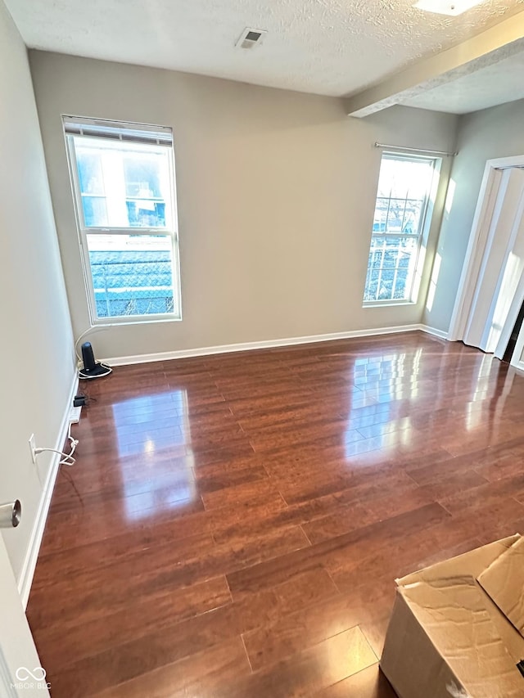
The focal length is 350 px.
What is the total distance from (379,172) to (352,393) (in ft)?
8.30

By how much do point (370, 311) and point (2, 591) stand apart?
4.34 m

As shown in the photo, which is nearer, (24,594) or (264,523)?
(24,594)

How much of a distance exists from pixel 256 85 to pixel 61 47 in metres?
1.53

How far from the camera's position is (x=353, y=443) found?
7.73 feet

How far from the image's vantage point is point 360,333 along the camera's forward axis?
14.7 ft

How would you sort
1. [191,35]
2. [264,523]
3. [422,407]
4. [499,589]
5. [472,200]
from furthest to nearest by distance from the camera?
[472,200] → [422,407] → [191,35] → [264,523] → [499,589]

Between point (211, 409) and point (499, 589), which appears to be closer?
point (499, 589)

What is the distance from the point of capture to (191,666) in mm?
1166

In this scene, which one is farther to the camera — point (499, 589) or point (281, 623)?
point (281, 623)

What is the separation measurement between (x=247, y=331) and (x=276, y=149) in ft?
6.00

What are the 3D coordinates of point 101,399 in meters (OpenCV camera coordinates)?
(-1.28, 0.41, 2.82)

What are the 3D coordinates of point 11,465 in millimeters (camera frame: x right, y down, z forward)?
(-979, 455, 1378)

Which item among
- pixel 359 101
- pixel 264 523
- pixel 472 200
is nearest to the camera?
pixel 264 523

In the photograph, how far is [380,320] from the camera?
456 cm

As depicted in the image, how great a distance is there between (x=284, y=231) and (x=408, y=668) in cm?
343

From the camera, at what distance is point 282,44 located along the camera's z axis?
2.40 m

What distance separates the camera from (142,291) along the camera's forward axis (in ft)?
11.3

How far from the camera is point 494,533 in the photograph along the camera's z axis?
5.56ft

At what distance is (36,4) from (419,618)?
131 inches

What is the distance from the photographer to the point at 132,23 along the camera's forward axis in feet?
7.10

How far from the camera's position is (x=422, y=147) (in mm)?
3936

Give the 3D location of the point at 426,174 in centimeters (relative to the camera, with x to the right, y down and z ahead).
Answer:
(197, -210, 423)
